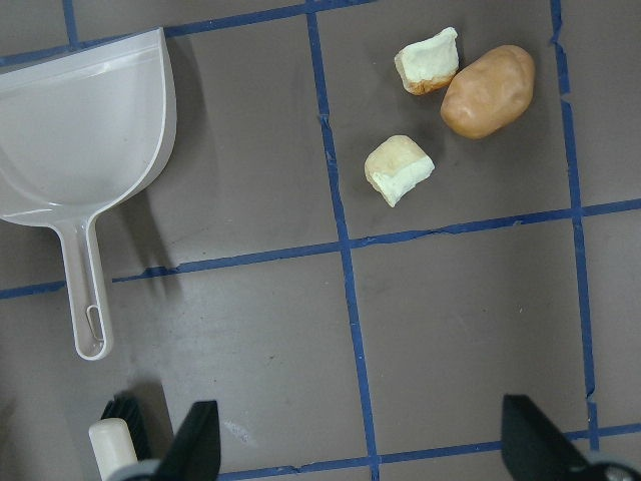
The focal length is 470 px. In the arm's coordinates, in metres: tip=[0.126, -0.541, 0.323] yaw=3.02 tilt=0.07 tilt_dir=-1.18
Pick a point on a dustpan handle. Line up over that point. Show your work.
Dustpan handle: at (83, 268)
Where the gripper would land: (346, 280)
Error right in the image ≈ -0.239 m
Error up in the image ≈ 0.025 m
Image right, in the arm's axes = (cos(yaw), sin(yaw)) = (cos(3.02), sin(3.02)) = (-0.993, 0.121)
Image up, in the arm's axes = (-sin(yaw), cos(yaw)) = (-0.121, -0.993)
Move = error right × image right + error up × image up = -0.239 × (-0.993, 0.121) + 0.025 × (-0.121, -0.993) = (0.234, -0.054) m
Target = tip + move = (0.126, -0.541) + (0.234, -0.054) = (0.360, -0.595) m
Length of the move = √(0.234² + (-0.054)²) = 0.240 m
Lined up before the move (within 0.02 m)? 0.240 ≥ 0.02, so no
